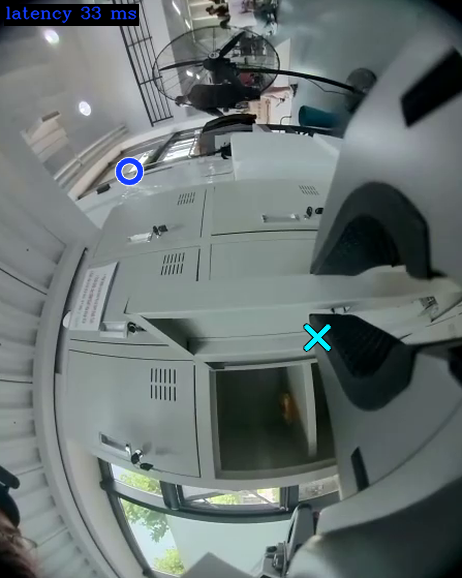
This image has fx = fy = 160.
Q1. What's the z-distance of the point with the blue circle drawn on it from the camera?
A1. 2.466 meters

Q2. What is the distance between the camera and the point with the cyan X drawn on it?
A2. 0.090 meters

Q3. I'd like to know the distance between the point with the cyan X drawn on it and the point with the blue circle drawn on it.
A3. 4.033 meters

